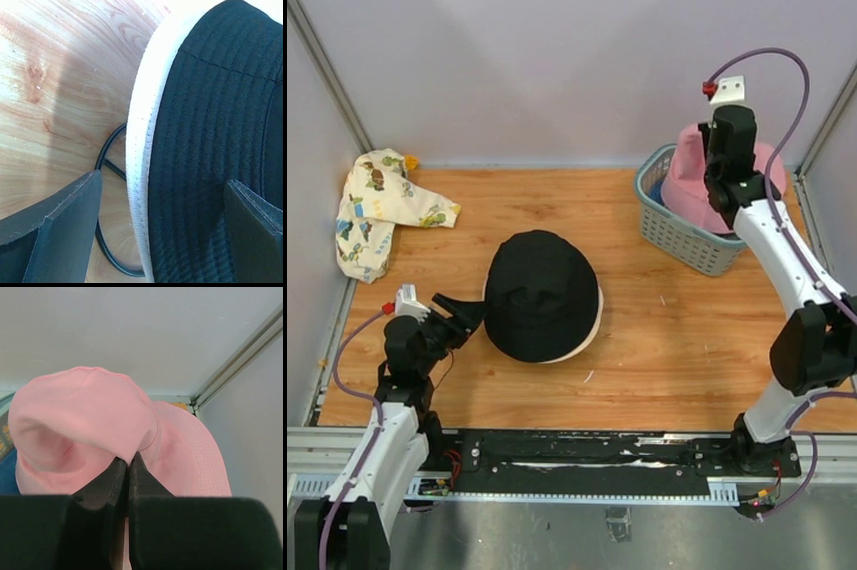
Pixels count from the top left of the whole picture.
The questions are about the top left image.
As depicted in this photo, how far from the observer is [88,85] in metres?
0.26

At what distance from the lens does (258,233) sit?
9.2 centimetres

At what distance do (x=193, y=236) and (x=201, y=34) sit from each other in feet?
0.35

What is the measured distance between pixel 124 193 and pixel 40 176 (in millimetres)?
85

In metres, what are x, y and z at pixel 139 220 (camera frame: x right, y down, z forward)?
(-0.001, 0.037, 0.149)

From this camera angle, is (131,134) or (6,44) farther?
(6,44)

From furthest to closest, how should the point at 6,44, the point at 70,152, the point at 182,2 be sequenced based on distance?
the point at 182,2 → the point at 70,152 → the point at 6,44

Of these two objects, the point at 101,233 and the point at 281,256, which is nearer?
the point at 281,256

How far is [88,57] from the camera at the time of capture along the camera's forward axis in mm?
257

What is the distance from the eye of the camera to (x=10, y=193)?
0.20 metres

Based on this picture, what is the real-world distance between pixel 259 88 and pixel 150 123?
0.06 meters

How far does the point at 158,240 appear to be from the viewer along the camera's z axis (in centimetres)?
14.6

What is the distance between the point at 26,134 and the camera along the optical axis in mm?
207

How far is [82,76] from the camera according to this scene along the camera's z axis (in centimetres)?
25.0

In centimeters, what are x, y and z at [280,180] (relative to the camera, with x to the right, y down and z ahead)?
(6.4, 1.8, 13.9)

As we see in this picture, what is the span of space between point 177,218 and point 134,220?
0.02 m

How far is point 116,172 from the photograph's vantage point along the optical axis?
10.58 inches
